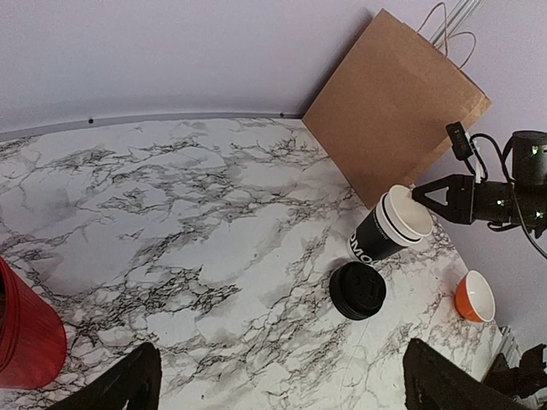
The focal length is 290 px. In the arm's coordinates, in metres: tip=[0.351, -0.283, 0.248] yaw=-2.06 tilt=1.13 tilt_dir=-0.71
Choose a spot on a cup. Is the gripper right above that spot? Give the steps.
Cup: pixel (399, 221)
Spot straight below the gripper: (189, 381)
Error right in the picture ≈ 0.229 m
Error up in the picture ≈ 0.196 m
Picture right, in the arm's axes = (cos(yaw), sin(yaw)) = (cos(-2.06), sin(-2.06)) = (-0.470, -0.883)
Picture up, in the arm's axes = (-sin(yaw), cos(yaw)) = (0.883, -0.470)
Move = error right × picture right + error up × picture up = 0.229 × (-0.470, -0.883) + 0.196 × (0.883, -0.470) = (0.065, -0.294) m
Goal = tip + move = (0.351, -0.283) + (0.065, -0.294) = (0.416, -0.577) m
Distance to move = √(0.065² + (-0.294)²) = 0.301 m
Lined up (within 0.02 m)? 0.301 ≥ 0.02, so no
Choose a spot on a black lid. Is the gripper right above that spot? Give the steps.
Black lid: pixel (357, 286)
Spot straight below the gripper: (189, 381)
Error right in the picture ≈ 0.216 m
Error up in the picture ≈ 0.139 m
Picture right, in the arm's axes = (cos(yaw), sin(yaw)) = (cos(-2.06), sin(-2.06)) = (-0.470, -0.883)
Picture up, in the arm's axes = (-sin(yaw), cos(yaw)) = (0.883, -0.470)
Move = error right × picture right + error up × picture up = 0.216 × (-0.470, -0.883) + 0.139 × (0.883, -0.470) = (0.021, -0.256) m
Goal = tip + move = (0.351, -0.283) + (0.021, -0.256) = (0.372, -0.539) m
Distance to move = √(0.021² + (-0.256)²) = 0.257 m
Lined up (within 0.02 m)? 0.257 ≥ 0.02, so no
